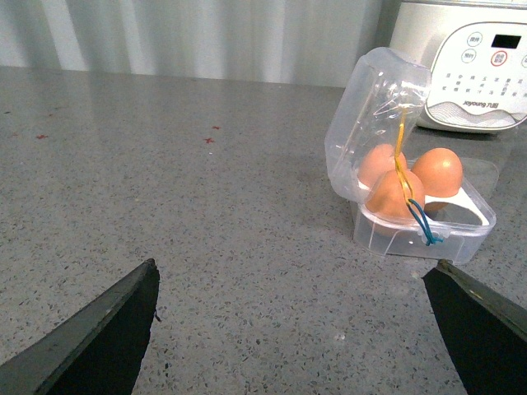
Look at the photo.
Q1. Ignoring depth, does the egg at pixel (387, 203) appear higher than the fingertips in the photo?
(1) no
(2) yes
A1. 2

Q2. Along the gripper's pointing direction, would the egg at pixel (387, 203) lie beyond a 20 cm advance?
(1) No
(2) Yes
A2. 1

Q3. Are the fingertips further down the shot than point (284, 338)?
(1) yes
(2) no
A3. 2

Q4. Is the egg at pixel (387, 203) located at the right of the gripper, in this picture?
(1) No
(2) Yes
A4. 2

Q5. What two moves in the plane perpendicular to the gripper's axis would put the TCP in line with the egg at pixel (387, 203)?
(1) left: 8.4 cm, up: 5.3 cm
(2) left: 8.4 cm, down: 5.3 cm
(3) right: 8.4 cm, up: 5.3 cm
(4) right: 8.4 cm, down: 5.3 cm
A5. 4

